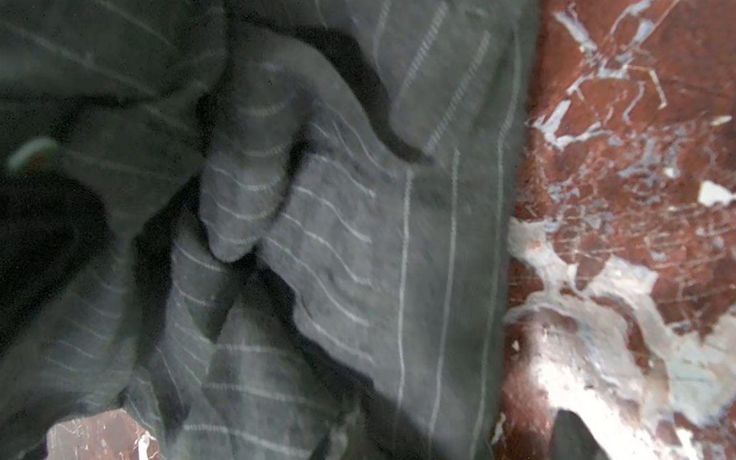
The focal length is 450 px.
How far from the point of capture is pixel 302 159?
0.463ft

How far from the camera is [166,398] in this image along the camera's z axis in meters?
0.191

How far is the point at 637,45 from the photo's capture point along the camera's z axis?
93mm

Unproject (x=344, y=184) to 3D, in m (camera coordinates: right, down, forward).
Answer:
(-0.006, -0.012, 0.128)

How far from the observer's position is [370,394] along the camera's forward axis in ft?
0.448

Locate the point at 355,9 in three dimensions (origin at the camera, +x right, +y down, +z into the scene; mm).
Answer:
(-3, -48, 101)

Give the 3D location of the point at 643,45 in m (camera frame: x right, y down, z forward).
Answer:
(0.064, -0.040, 0.092)

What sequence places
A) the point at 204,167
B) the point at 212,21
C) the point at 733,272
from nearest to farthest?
the point at 733,272 < the point at 212,21 < the point at 204,167

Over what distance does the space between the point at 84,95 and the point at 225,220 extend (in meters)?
0.052

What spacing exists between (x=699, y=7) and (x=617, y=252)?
0.056m

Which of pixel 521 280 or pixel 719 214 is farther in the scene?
pixel 521 280

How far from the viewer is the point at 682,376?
9.7cm

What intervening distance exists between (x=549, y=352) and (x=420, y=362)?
3.5 centimetres

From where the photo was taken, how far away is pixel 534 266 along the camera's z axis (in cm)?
11.9

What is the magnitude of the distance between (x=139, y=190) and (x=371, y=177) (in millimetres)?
58

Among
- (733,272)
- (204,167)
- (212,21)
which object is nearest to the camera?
(733,272)

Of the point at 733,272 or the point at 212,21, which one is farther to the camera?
the point at 212,21

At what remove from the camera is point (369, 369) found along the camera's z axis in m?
0.135

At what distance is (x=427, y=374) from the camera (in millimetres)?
122

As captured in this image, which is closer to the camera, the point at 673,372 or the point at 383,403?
the point at 673,372

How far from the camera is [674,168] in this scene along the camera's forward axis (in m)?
0.092

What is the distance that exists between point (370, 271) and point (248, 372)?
0.191 feet

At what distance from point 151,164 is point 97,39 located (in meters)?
0.031
